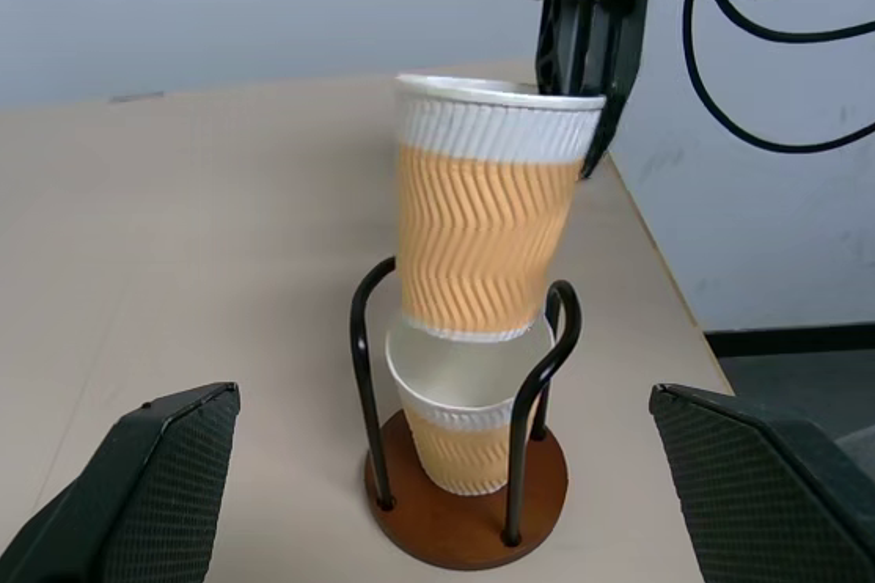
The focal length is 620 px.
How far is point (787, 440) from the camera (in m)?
0.072
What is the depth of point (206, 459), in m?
0.088
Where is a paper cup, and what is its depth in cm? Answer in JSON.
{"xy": [490, 150], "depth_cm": 19.0}
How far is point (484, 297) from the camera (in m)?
0.224
